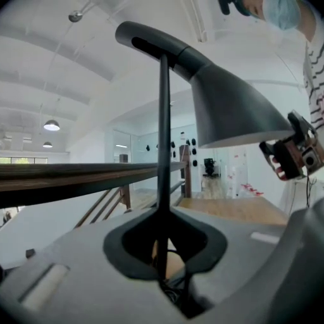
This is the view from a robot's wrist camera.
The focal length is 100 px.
The actual distance between the spot at (111, 146) and the spot at (175, 75) is close to 287 centimeters.
The spot at (92, 109) and the spot at (109, 107) are 130 centimeters apart.
The camera is separated from the spot at (111, 146) by 313 centimeters.
As for the spot at (175, 75) and the spot at (109, 107), the farther away is the spot at (109, 107).
